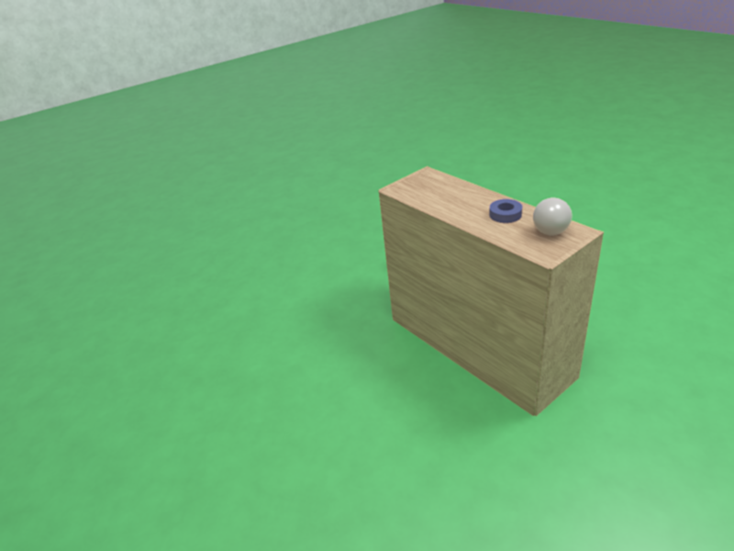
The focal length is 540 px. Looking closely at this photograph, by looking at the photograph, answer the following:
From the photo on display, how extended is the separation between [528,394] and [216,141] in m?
2.069

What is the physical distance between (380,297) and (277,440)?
0.508 meters

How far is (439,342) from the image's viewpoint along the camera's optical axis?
1279mm

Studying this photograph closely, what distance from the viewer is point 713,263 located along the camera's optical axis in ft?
4.780

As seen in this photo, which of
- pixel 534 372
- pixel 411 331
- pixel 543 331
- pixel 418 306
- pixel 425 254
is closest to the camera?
pixel 543 331

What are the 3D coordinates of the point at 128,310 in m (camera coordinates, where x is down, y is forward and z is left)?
(0.104, 1.580, 0.698)

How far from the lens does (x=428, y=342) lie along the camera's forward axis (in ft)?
4.335

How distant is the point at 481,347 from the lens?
1156 mm

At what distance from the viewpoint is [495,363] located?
44.85 inches

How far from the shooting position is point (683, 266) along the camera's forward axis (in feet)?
4.784

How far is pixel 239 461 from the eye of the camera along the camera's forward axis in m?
1.111

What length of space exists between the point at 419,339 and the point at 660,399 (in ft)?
1.760

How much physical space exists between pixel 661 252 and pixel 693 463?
2.319 ft

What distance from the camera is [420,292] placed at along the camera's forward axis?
1.247 meters

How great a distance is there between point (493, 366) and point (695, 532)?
44.3 centimetres

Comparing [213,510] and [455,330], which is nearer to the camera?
[213,510]

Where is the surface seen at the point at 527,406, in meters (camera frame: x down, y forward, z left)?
(0.272, 1.121, -0.333)

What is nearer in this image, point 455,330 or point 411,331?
point 455,330

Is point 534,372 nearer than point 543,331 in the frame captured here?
No

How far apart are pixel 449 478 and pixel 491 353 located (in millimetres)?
270

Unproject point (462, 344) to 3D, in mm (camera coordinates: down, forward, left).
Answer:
(155, 1207, -215)

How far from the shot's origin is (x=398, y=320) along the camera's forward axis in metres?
1.392

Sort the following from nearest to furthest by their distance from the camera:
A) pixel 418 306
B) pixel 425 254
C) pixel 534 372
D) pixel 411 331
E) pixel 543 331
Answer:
pixel 543 331, pixel 534 372, pixel 425 254, pixel 418 306, pixel 411 331
